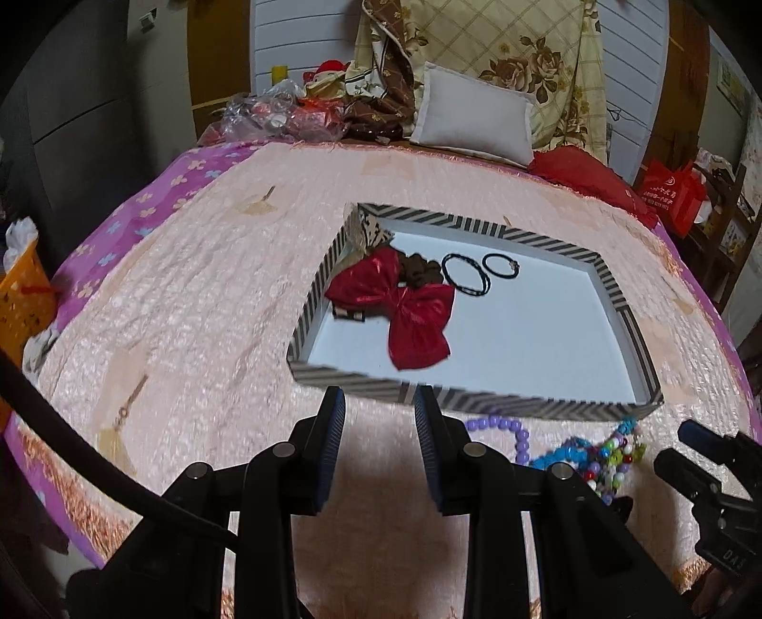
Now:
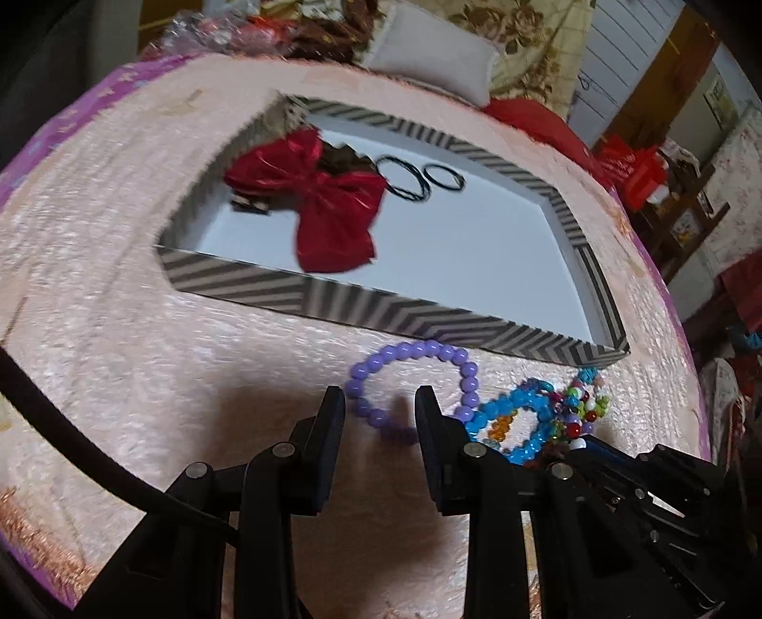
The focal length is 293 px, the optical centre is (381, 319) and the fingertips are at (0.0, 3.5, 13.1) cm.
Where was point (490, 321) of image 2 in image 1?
[534, 400]
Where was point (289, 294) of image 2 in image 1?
[390, 391]
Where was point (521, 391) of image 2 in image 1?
[563, 449]
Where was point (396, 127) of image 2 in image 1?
[455, 224]
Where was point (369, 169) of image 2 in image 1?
[438, 274]
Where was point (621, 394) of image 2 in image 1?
[662, 438]
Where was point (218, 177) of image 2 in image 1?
[320, 293]
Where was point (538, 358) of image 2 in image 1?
[580, 419]
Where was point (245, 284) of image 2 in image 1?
[357, 384]
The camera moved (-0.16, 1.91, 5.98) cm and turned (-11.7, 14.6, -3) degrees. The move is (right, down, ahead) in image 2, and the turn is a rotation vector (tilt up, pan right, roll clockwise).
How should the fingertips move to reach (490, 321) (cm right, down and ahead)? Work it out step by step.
In image 1: (534, 400)
Lens distortion: too large to triangulate
Estimated depth ≈ 14.0 cm
Right of the camera ≈ 5.5 cm
Down from the camera ≈ 0.1 cm
Offset = (right, down, depth) - fingertips = (5.5, 0.1, 14.0) - (0.0, 3.5, 13.1) = (5.5, -3.4, 0.9) cm
Is that point where the fingertips would close? no
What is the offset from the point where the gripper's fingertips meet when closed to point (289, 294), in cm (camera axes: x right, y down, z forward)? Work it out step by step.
In image 1: (390, 391)
Lens distortion: too large to triangulate
Estimated depth ≈ 13.1 cm
Right of the camera = (x - centre x) × depth / focal length = (289 - 381) × 13.1 / 293 = -4.1 cm
Down from the camera = (y - centre y) × depth / focal length = (294 - 319) × 13.1 / 293 = -1.1 cm
Offset = (right, down, depth) - fingertips = (-4.1, -1.1, 13.1) - (0.0, 3.5, 13.1) = (-4.1, -4.6, 0.0) cm
Is that point where the fingertips would close? no
